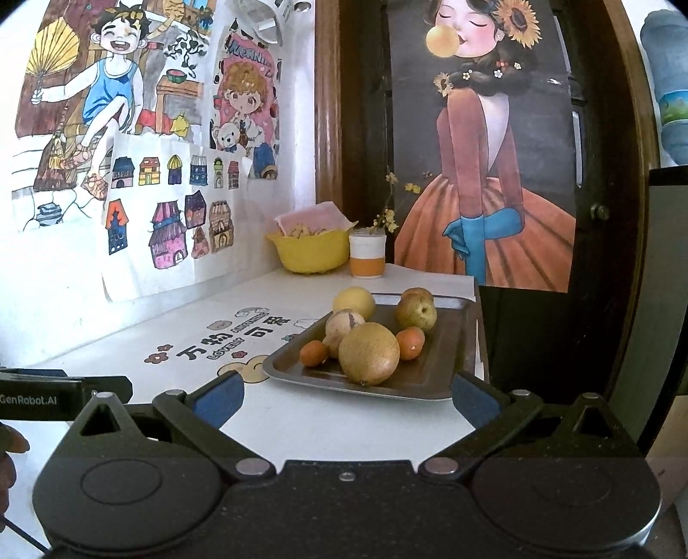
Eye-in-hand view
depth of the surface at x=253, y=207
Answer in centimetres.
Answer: 70.0 cm
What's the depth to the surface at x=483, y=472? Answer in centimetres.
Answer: 5.0 cm
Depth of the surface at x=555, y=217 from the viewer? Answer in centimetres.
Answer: 81.5 cm
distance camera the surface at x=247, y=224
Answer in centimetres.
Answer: 68.5 cm
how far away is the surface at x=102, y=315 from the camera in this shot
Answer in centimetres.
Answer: 37.2 cm
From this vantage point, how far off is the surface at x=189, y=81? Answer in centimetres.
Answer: 44.0 cm
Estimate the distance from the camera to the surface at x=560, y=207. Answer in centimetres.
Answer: 80.0 cm
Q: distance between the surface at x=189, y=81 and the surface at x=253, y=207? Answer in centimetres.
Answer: 33.0 cm
